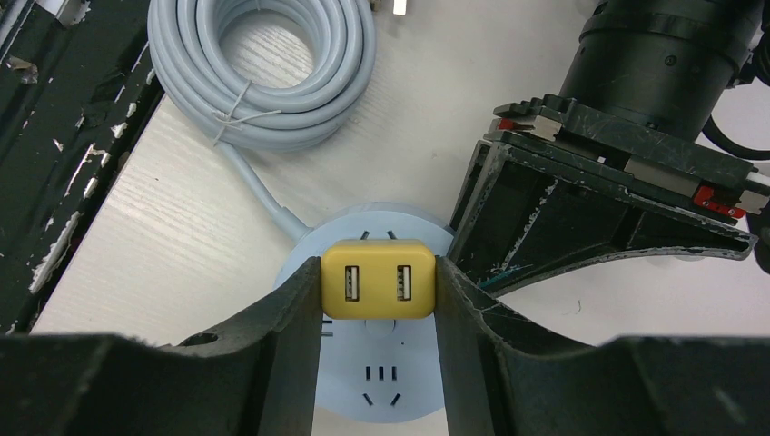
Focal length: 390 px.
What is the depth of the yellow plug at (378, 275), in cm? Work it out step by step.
True size: about 2.7 cm
Opposite edges: (378, 240), (378, 318)
Size in pixels = 318 - 240 = 78 px
Depth = focal length * true size / size in pixels = 390 * 2.7 / 78 = 13.5 cm
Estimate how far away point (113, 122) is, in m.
0.204
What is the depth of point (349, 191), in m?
0.240
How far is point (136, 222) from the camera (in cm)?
21.2
